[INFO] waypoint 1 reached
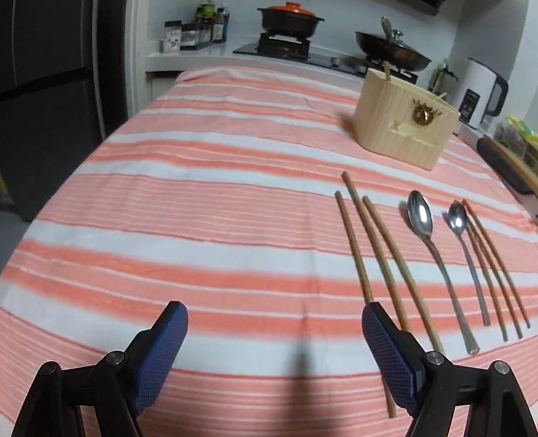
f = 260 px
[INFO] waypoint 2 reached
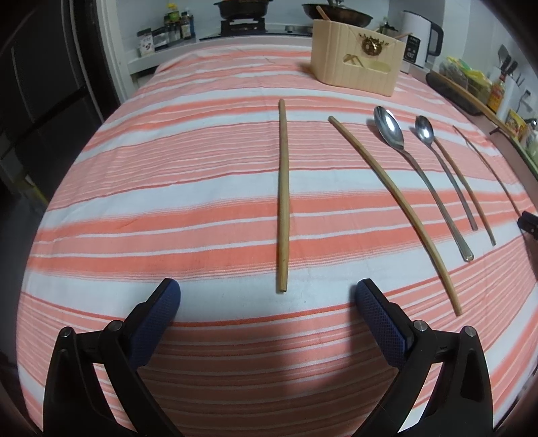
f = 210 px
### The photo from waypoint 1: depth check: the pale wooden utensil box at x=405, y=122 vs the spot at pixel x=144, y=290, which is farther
the pale wooden utensil box at x=405, y=122

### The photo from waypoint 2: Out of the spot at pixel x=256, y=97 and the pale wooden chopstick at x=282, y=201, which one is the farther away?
the spot at pixel x=256, y=97

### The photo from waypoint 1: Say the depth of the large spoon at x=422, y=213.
26.3 cm

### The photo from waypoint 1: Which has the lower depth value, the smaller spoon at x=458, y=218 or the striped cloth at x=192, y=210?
the striped cloth

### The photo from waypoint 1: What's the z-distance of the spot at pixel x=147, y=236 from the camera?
20.3 cm

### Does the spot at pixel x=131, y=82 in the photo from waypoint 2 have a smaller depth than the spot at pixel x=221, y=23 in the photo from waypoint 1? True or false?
true

